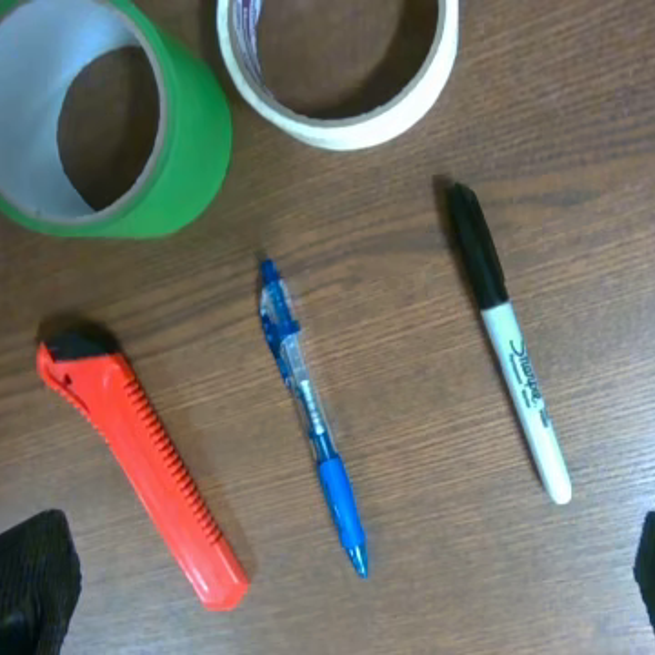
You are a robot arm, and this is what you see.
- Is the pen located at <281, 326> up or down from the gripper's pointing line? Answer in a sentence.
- For pointing at the pen located at <281, 326>, the required vertical shift in the gripper frame is down.
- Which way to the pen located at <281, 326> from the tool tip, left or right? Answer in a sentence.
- To reach the pen located at <281, 326>, the hand has to go left.
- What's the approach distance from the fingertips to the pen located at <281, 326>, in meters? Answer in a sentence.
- Projected onto the approach axis, the distance from the fingertips to the pen located at <281, 326> comes to 0.155 m.
